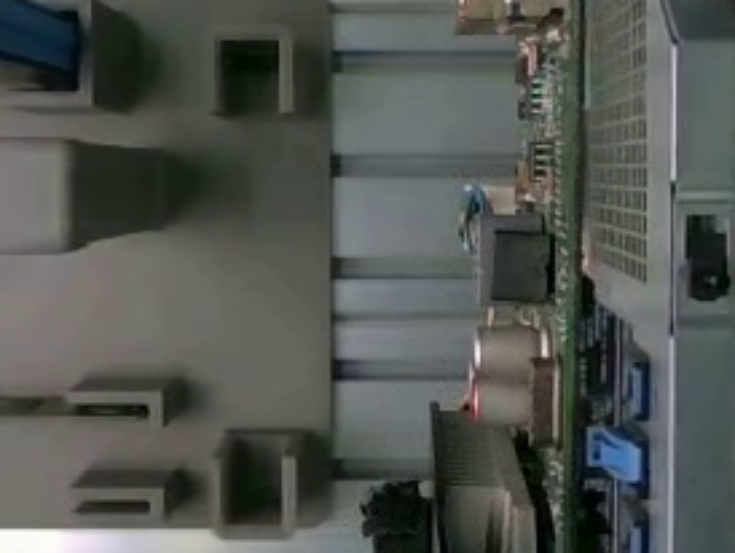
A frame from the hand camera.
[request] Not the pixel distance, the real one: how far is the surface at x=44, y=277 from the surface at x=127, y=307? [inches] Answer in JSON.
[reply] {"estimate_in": 1.3}
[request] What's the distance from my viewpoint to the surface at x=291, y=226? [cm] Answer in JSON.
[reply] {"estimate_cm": 40.8}
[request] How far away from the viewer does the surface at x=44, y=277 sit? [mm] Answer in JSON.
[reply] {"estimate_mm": 413}
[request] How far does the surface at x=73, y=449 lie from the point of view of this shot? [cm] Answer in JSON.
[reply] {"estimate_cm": 41.9}
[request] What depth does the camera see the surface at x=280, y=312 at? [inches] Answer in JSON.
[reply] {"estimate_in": 16.2}
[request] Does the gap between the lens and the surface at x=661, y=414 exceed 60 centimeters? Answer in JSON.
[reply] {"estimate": false}
